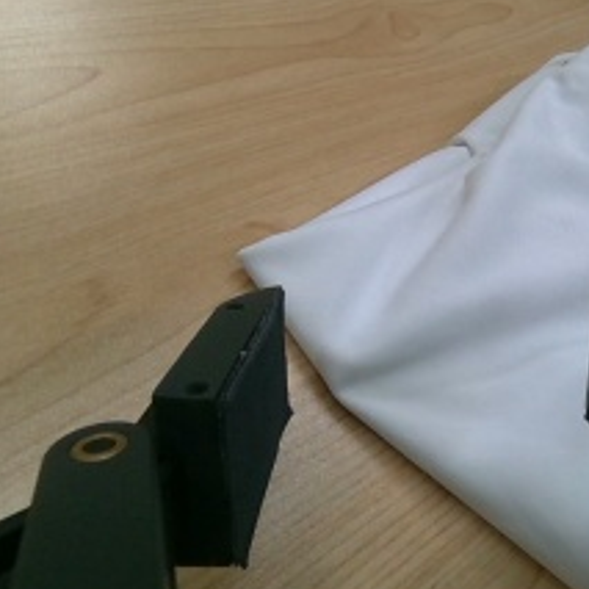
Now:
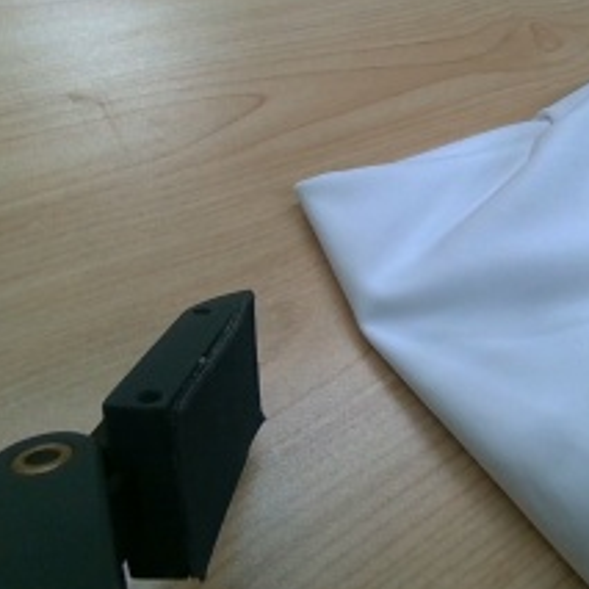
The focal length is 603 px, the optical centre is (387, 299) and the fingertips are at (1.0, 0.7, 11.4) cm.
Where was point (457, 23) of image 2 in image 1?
[314, 8]
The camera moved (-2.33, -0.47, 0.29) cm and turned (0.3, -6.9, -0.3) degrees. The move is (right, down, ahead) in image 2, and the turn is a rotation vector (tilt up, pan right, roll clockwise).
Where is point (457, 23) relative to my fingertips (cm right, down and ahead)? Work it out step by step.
Match in image 1: (314, 8)
Lens distortion: small
Corrected for the turn = (314, 8) rotated by (-0.3, 6.9, 0.3) degrees = (389, 14)
Parallax in x = 389 − 457 = -68 px
Pixels from centre = 389 − 387 = 2 px
Depth = (focal length × move right − pixels from centre × move ahead) / parallax = (603 × (-2.33) − 2 × 0.29) / (-68) = (-1404.99 − 0.58) / (-68) = -1405.57 / (-68) = 20.7 cm
Right of the camera = (x − centre x) × depth / focal length = (457 − 387) × 20.7 / 603 = 2.4 cm
Down from the camera = (y − centre y) × depth / focal length = (23 − 299) × 20.7 / 603 = -9.5 cm
Offset = (right, down, depth) − fingertips = (2.4, -9.5, 20.7) − (1.0, 0.7, 11.4) = (1.4, -10.2, 9.3) cm
Between the fingers? no
